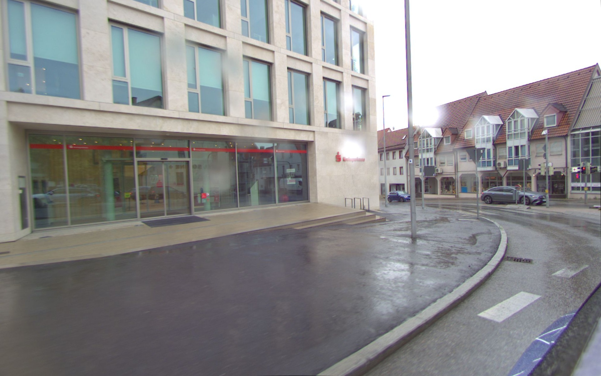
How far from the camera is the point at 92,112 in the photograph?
10.6 metres

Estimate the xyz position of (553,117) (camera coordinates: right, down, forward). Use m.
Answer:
(26.79, -6.70, 32.35)

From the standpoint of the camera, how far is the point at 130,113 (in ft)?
37.5

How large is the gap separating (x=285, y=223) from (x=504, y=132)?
123 ft

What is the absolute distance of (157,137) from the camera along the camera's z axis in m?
13.3

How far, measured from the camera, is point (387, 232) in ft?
30.8

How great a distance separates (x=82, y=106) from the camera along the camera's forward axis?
10348 millimetres

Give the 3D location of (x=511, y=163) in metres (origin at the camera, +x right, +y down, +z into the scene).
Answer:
(24.68, -2.28, 35.57)

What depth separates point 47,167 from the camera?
11008mm

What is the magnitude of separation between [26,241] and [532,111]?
1712 inches

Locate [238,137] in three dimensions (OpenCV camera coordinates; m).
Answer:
(-2.89, -2.26, 15.57)

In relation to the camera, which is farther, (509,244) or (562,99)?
(562,99)

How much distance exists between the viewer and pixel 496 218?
14.3 metres

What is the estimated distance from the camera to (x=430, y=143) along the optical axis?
46788 millimetres

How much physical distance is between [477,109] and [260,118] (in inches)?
1561

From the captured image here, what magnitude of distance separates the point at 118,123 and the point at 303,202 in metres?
9.94

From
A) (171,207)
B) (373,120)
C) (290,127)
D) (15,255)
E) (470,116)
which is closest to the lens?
(15,255)

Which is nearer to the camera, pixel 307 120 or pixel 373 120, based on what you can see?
pixel 307 120

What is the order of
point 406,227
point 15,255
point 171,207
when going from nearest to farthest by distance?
point 15,255 < point 406,227 < point 171,207

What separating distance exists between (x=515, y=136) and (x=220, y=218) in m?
36.2

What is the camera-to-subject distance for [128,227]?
35.7 ft

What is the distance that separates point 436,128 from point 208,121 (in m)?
42.5
